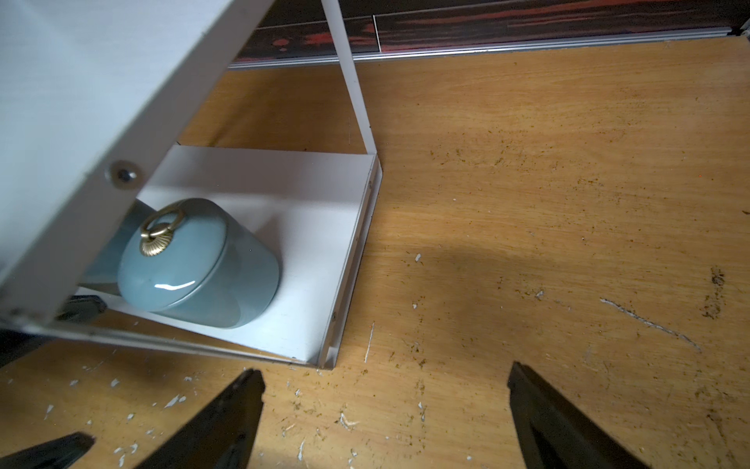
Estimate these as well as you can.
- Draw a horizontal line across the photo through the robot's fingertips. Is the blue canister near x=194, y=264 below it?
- No
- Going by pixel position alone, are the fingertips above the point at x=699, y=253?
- No
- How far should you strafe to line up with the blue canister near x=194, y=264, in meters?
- Left: 0.116 meters
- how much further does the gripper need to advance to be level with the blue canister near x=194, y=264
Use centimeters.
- 7.3 centimeters
